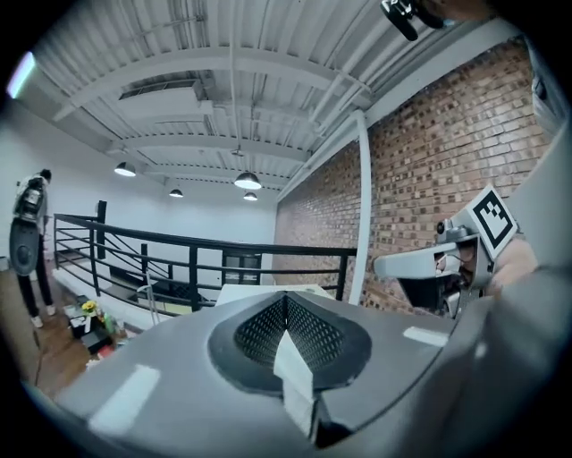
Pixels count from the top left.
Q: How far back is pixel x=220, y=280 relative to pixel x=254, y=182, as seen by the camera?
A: 3.79 m
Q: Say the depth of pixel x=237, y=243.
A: 1.07 m
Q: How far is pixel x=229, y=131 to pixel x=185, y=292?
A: 5.48 m
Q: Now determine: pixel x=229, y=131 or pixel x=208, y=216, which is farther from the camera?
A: Pixel x=208, y=216
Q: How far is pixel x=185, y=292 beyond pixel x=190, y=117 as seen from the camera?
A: 2.48 m
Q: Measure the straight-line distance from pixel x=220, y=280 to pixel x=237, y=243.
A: 6.44 m
